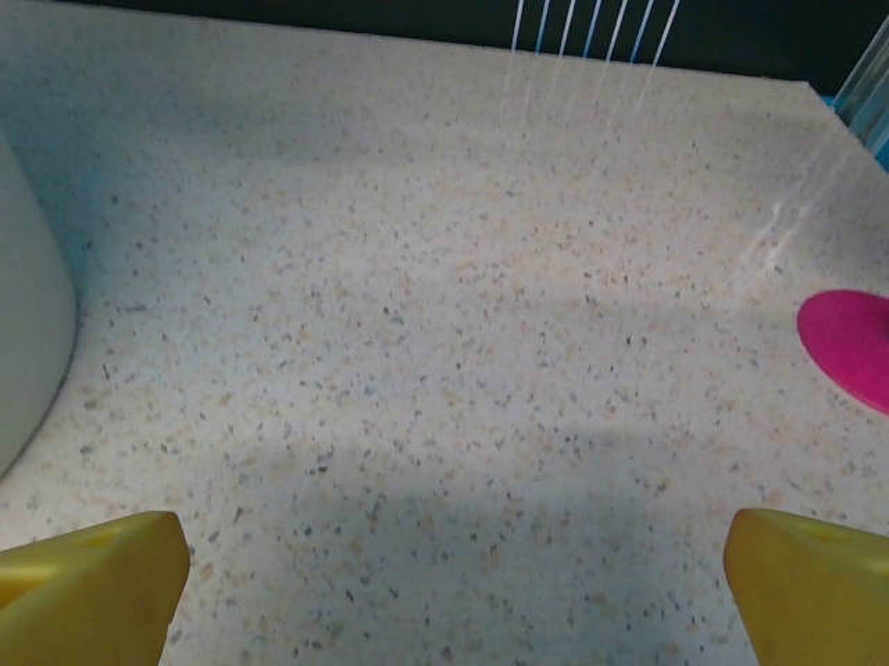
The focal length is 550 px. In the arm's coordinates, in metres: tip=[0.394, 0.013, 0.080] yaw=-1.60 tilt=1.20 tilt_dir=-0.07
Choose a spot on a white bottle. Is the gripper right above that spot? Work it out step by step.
White bottle: at (38, 311)
Going straight down, the gripper lands at: (426, 642)
Offset right in the picture ≈ -0.131 m
Offset up in the picture ≈ 0.087 m
Picture right, in the arm's axes = (cos(yaw), sin(yaw)) = (cos(-1.60), sin(-1.60)) = (-0.029, -1.000)
Picture up, in the arm's axes = (-sin(yaw), cos(yaw)) = (1.000, -0.029)
Move = offset right · picture right + offset up · picture up = -0.131 · (-0.029, -1.000) + 0.087 · (1.000, -0.029) = (0.091, 0.128) m
New position = tip + move = (0.394, 0.013) + (0.091, 0.128) = (0.485, 0.141) m
Distance to move = √(0.091² + 0.128²) = 0.157 m
Lined up (within 0.02 m)? 0.157 ≥ 0.02, so no
